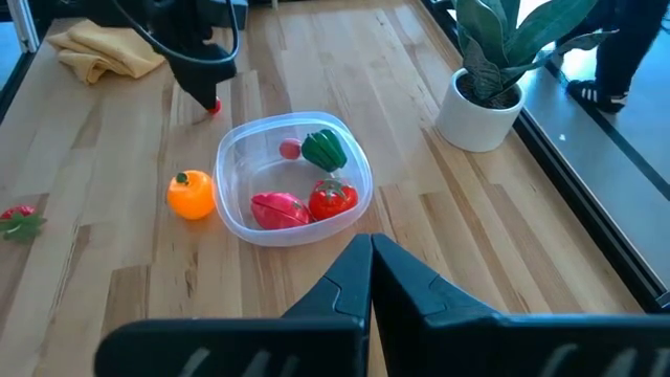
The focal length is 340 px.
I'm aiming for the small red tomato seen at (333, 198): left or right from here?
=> Left.
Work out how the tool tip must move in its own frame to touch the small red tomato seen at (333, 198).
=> Left 1.6 cm, down 8.6 cm and forward 25.6 cm.
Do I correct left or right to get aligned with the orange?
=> Left.
